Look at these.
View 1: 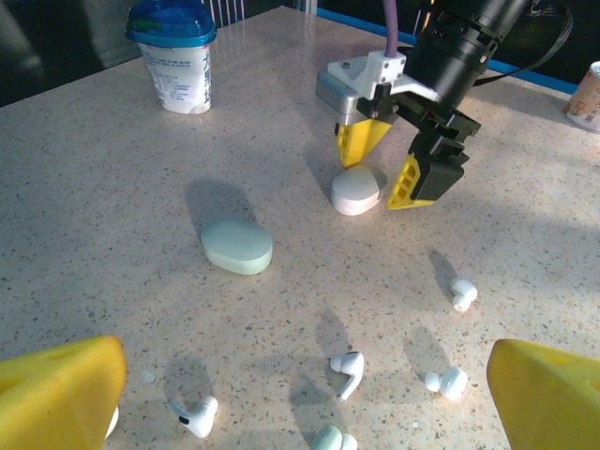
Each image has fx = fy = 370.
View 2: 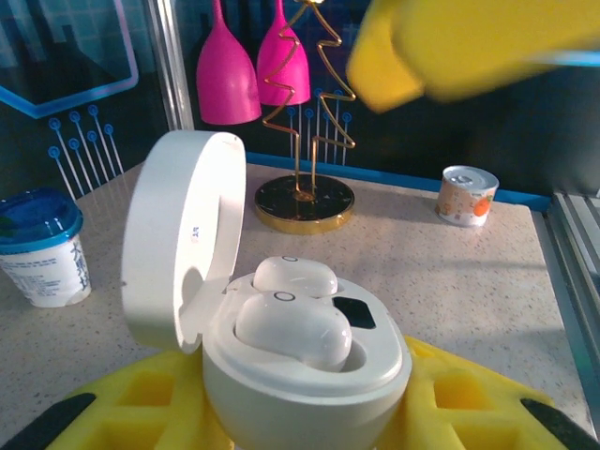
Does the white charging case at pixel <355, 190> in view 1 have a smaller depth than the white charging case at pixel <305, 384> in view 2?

no

